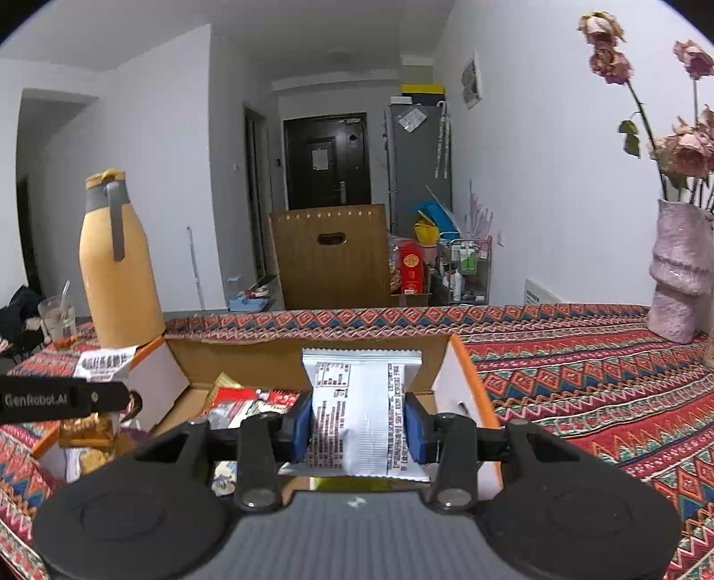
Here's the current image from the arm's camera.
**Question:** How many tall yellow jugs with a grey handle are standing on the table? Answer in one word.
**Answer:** One

**Question:** What's the depth to the white printed snack packet located at (362, 415)? Measure in inches. Tell me briefly.
**Answer:** 5.0 inches from the camera.

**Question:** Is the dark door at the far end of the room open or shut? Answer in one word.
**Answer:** Shut

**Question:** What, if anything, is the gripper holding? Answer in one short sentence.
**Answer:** The gripper is holding a white packet with printed text on it.

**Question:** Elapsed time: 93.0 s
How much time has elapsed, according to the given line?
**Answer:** 93.0 seconds

**Question:** Give me the range from the camera to the brown box located at (330, 254). Measure in inches. Answer in a sentence.
**Answer:** The depth is 42.6 inches.

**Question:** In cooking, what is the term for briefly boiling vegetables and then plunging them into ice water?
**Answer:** Blanching

